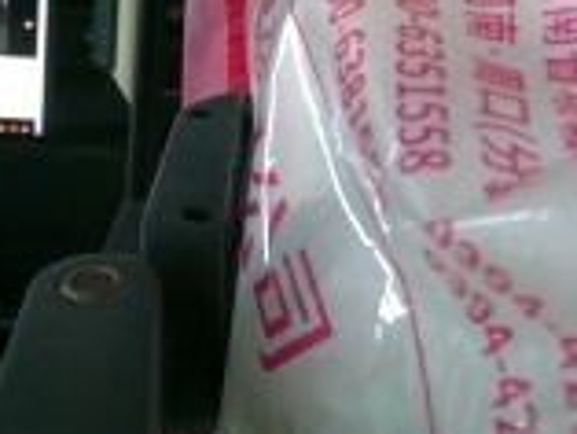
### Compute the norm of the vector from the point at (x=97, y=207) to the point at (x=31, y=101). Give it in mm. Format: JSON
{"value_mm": 274}

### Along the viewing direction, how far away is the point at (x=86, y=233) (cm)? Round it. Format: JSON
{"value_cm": 172}

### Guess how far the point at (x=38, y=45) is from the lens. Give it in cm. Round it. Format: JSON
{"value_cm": 152}

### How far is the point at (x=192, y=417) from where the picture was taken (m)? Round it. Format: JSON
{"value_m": 0.08}

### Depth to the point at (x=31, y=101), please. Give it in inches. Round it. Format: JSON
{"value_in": 61}

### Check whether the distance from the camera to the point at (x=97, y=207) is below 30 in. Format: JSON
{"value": false}

